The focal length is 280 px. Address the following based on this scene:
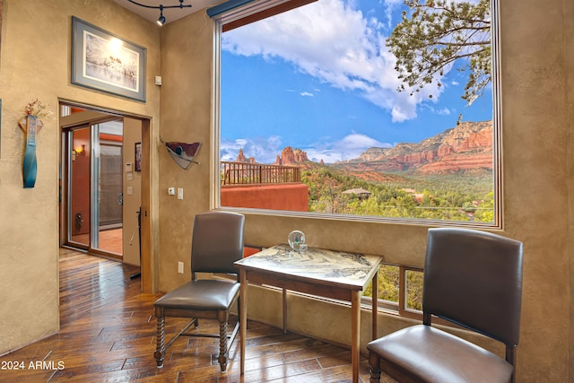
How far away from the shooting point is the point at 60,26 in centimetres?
242

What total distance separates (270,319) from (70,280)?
292 cm

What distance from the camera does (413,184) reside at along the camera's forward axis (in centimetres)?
229

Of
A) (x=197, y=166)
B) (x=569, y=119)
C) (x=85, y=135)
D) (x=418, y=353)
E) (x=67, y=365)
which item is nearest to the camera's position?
(x=418, y=353)

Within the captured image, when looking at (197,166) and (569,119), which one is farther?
(197,166)

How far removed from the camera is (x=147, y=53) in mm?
3170

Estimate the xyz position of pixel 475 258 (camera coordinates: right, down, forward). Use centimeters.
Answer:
(98, 35, 146)

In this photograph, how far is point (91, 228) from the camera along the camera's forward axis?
4922mm

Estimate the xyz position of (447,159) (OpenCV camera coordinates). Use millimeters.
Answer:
(1222, -245, 2123)

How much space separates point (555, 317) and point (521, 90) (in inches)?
53.9

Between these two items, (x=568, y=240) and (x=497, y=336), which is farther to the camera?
(x=568, y=240)

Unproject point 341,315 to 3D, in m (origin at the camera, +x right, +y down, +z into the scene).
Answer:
(0.44, 0.99, 2.25)

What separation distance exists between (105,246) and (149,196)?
2.70 m

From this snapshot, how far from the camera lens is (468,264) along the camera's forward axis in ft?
4.85

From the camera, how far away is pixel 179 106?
317 centimetres

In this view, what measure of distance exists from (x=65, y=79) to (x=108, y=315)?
7.39 ft

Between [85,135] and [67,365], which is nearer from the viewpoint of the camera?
[67,365]

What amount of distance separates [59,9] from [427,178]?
340 centimetres

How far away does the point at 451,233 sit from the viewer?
157 cm

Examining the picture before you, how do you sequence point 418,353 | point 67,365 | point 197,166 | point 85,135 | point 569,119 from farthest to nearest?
point 85,135 → point 197,166 → point 67,365 → point 569,119 → point 418,353

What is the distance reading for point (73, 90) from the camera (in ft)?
8.28

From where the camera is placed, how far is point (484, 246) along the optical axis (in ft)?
4.72

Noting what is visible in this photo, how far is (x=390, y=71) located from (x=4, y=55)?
9.93 feet
